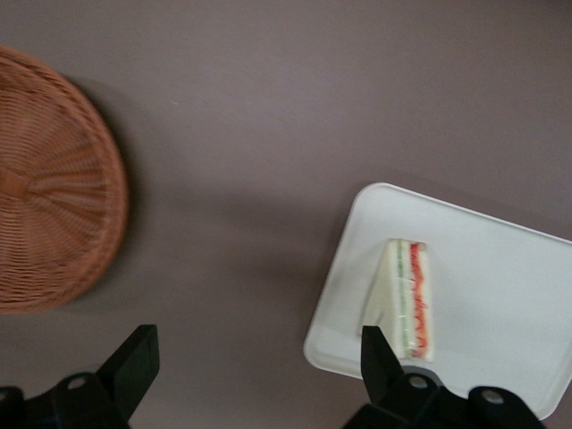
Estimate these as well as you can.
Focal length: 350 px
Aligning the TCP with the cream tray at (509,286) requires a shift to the right.
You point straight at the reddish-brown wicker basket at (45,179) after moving 275 mm to the left and 58 mm up.
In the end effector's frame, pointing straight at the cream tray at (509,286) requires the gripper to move down.
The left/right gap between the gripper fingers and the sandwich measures 145 mm to the right.
